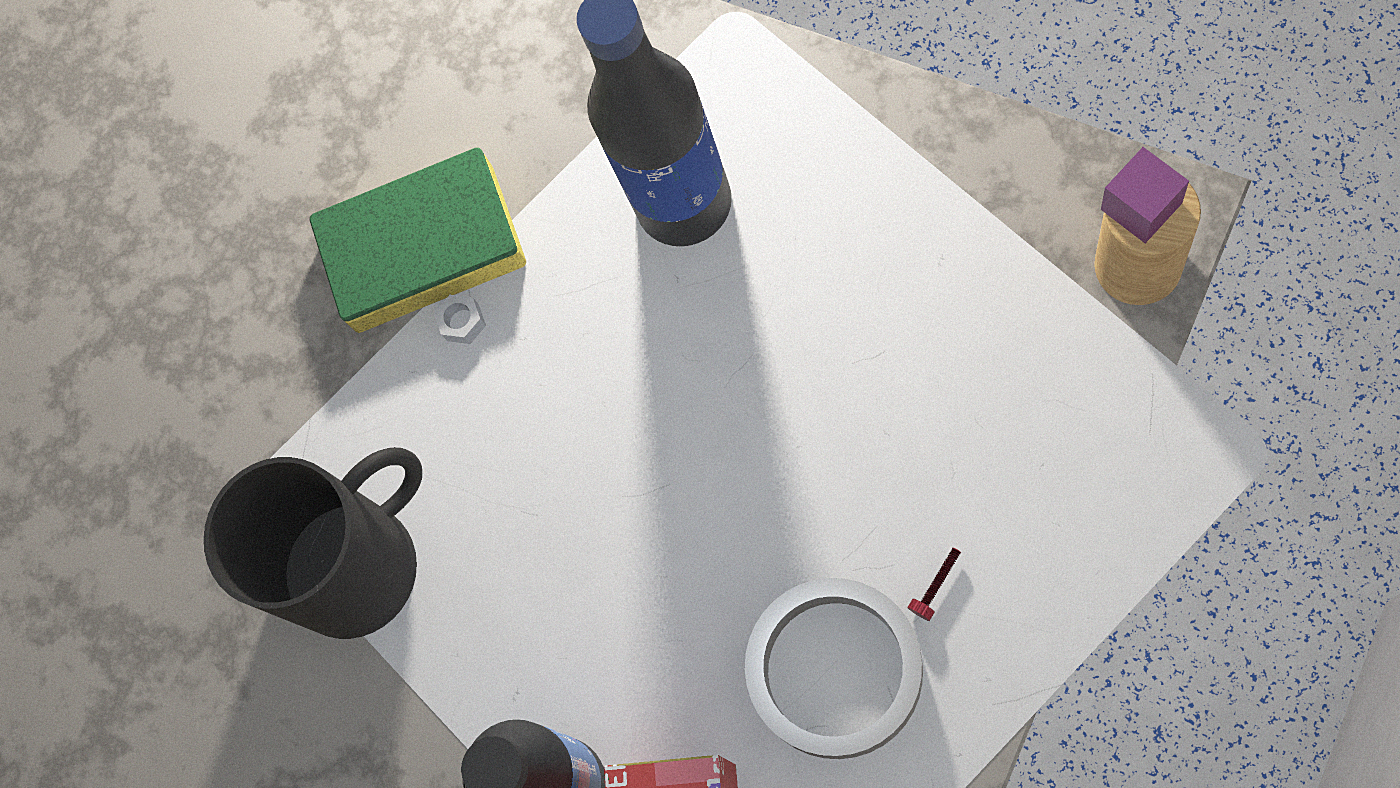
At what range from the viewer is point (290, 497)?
971 mm

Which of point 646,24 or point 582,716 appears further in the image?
point 646,24

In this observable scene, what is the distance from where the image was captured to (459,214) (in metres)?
1.031

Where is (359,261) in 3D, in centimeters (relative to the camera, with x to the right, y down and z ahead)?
(-20.6, -8.0, 103.2)

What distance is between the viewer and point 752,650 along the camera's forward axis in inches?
36.81

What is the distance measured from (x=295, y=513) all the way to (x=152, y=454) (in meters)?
0.121

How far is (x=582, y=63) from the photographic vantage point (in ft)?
3.543

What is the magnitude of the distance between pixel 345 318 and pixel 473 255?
8.6cm

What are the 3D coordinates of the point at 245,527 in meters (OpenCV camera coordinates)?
(-0.253, 0.074, 0.949)

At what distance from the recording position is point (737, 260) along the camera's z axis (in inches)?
40.40

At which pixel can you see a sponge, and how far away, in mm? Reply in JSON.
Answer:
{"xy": [417, 240], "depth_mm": 1030}

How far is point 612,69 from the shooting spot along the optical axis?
2.773ft

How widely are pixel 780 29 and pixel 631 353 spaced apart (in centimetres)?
22.8

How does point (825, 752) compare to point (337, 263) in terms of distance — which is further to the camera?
point (337, 263)

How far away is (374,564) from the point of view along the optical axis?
934 mm

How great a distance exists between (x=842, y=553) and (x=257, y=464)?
0.327 meters

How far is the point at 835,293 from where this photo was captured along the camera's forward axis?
3.317 ft

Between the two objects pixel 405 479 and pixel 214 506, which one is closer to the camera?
pixel 214 506
